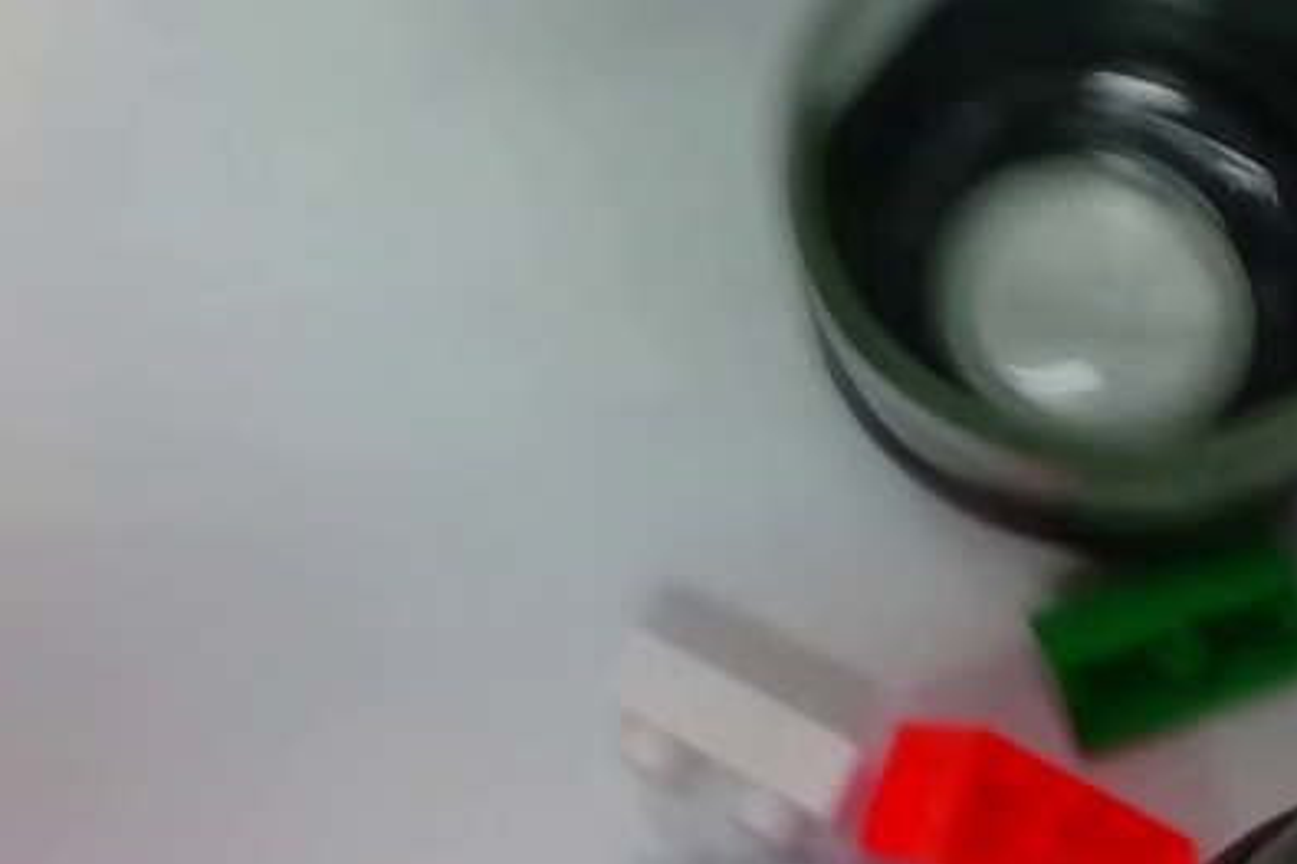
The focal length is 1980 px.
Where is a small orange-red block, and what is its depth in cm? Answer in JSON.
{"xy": [967, 809], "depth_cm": 22.0}
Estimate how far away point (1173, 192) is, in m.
0.264
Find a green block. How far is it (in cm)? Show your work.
Location: (1150, 648)
Endpoints: (1157, 569), (1201, 714)
Span in pixels = √((1201 - 1157)² + (714 - 569)²) = 152 px
Real span ≈ 1.7 cm
Distance from the camera = focal length · real span / span in pixels = 1980 · 1.7 / 152 = 22.1 cm
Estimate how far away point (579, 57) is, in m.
0.287
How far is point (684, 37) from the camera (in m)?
0.285
